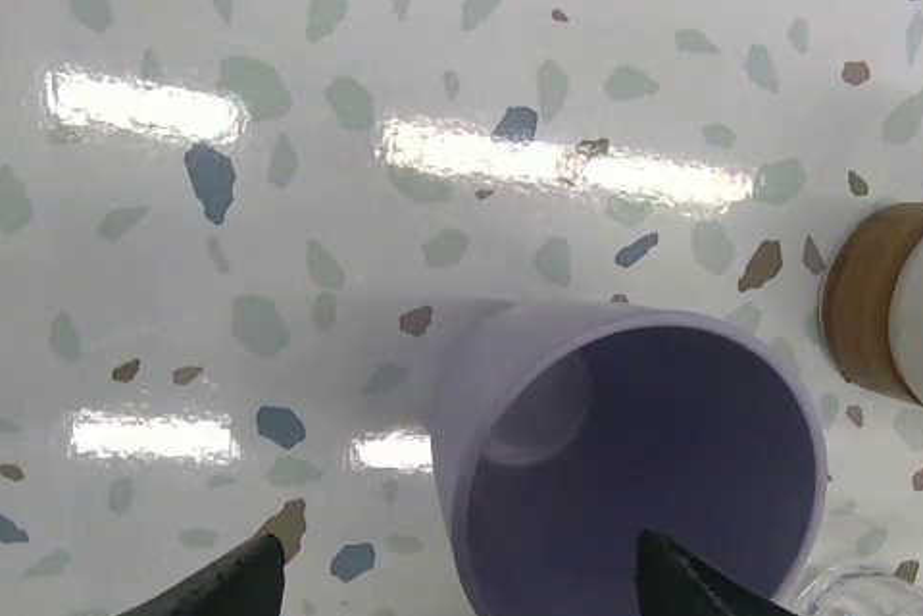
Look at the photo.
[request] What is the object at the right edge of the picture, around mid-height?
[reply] It is a partly visible round object with a brown, wood-like band and a pale end.
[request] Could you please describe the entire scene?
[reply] A purple cup with an open top sits on a shiny white surface patterned with green, blue and brown flecks, which reflects bright overhead lights. At the right edge, a round object with a brown wood-like band and a pale end is partly visible, and a clear, transparent item appears in the lower right corner. Two dark gripper tips extend into view from the bottom.
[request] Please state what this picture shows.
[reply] The picture shows a view from above of an empty purple cup on a glossy speckled surface, with other items partly visible at the right and dark gripper tips at the bottom.
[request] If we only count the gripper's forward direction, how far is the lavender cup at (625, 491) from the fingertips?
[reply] roughly 4.7 centimeters
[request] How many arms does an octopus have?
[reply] An octopus has eight arms.
